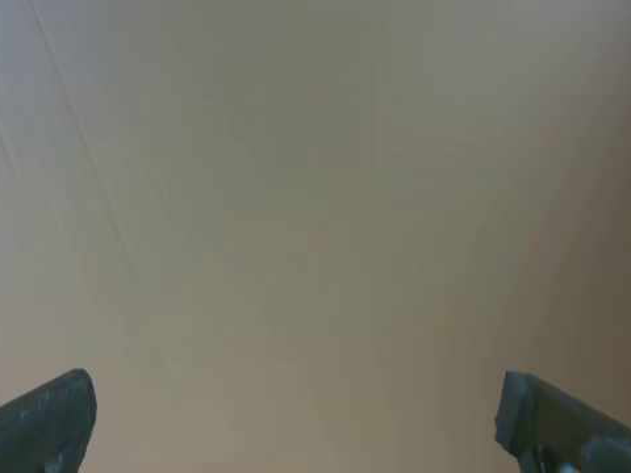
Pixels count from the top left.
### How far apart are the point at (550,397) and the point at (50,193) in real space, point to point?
535 mm.

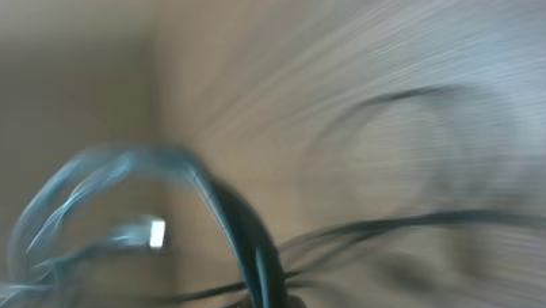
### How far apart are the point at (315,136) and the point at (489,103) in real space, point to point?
153 mm.

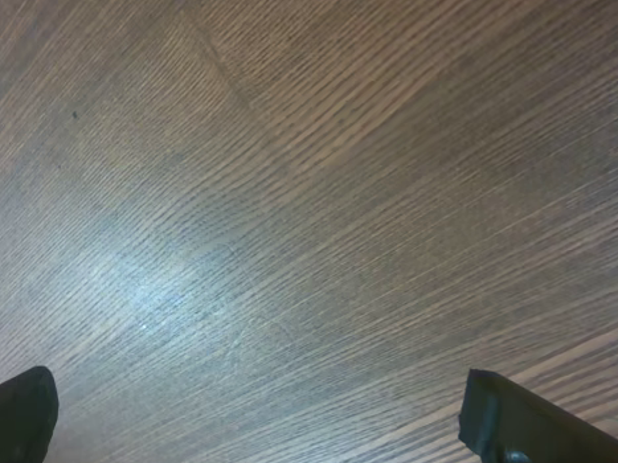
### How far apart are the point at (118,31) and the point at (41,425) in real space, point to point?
193 mm.

